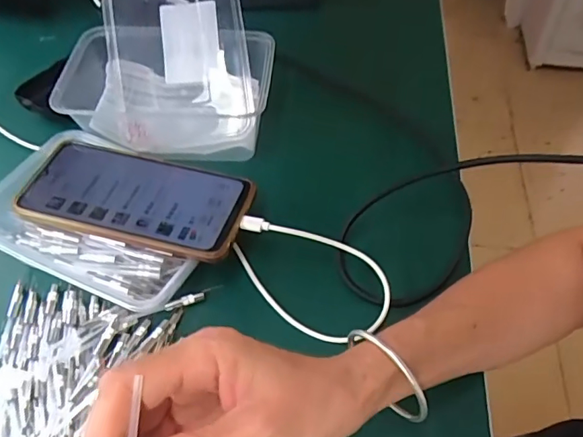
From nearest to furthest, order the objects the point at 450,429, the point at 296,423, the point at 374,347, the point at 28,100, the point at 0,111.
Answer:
the point at 296,423 → the point at 374,347 → the point at 450,429 → the point at 28,100 → the point at 0,111

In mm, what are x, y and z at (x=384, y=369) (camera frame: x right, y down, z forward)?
(48, 78, 247)

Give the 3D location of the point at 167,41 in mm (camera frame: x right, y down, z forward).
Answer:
(-110, -157, 499)

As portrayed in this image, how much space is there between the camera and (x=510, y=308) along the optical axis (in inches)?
11.83

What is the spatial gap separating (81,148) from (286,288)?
20.4 centimetres

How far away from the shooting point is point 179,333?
36.4cm

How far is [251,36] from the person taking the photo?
498 mm

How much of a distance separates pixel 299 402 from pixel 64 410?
0.179m

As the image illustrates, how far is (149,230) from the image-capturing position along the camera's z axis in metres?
0.373

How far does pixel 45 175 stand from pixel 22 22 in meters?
0.324

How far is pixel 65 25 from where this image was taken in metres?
0.617

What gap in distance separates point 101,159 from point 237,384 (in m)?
0.272

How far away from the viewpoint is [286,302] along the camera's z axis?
369 millimetres

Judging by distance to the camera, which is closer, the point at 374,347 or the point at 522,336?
the point at 374,347

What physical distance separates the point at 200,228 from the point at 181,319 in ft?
0.219

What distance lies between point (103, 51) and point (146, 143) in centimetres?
10.1

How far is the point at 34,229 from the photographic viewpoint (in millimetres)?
405

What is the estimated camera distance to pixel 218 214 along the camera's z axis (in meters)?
0.377

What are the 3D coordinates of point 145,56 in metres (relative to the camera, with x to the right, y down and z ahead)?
(-0.132, -0.145, 0.509)

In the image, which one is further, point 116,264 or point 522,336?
point 116,264

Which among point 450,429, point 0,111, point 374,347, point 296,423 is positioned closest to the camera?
point 296,423

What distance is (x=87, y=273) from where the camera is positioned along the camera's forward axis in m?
0.371

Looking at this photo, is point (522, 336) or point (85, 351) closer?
point (522, 336)
